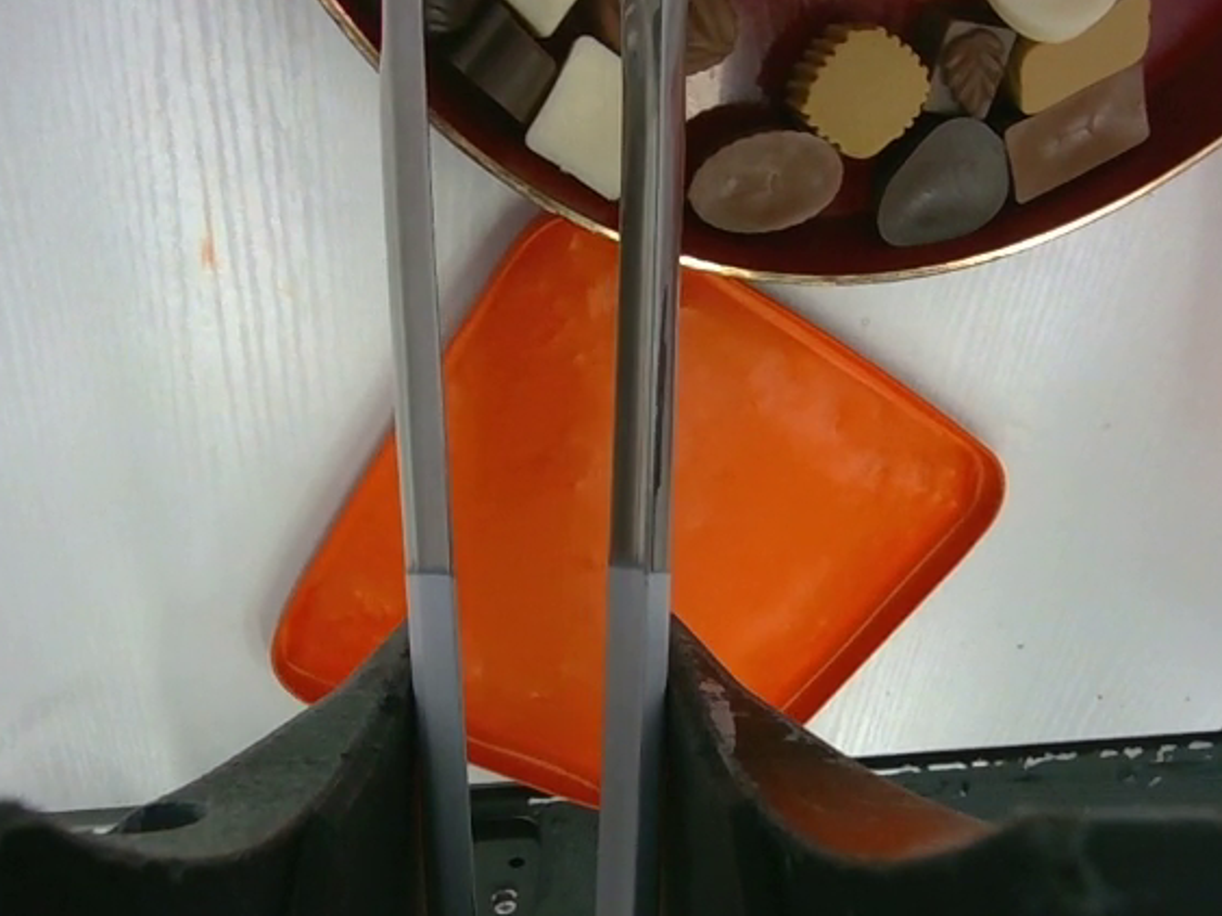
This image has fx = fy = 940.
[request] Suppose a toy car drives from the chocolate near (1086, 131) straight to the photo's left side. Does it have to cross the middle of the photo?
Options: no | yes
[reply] yes
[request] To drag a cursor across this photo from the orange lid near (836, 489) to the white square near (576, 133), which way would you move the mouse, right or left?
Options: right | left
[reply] left
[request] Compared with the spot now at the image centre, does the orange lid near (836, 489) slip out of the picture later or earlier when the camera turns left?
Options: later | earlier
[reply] earlier
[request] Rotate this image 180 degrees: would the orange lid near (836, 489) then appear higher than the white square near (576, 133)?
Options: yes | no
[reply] yes
